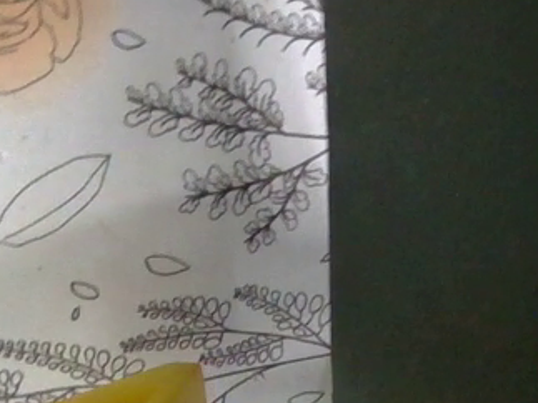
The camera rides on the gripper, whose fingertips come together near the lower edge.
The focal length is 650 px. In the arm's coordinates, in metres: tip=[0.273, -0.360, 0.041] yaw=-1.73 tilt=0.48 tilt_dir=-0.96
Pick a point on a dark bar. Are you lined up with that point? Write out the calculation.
Dark bar: pixel (477, 297)
Going straight down, the gripper lands at: (290, 330)
Offset right in the image ≈ -0.001 m
Offset up in the image ≈ 0.026 m
Image right, in the arm's axes = (cos(yaw), sin(yaw)) = (cos(-1.73), sin(-1.73)) = (-0.159, -0.987)
Image up, in the arm's axes = (-sin(yaw), cos(yaw)) = (0.987, -0.159)
Move = offset right × image right + offset up × image up = -0.001 × (-0.159, -0.987) + 0.026 × (0.987, -0.159) = (0.026, -0.003) m
New position = tip + move = (0.273, -0.360) + (0.026, -0.003) = (0.299, -0.363) m
Distance to move = √(0.026² + (-0.003)²) = 0.026 m
Lined up (within 0.02 m)? 0.026 ≥ 0.02, so no
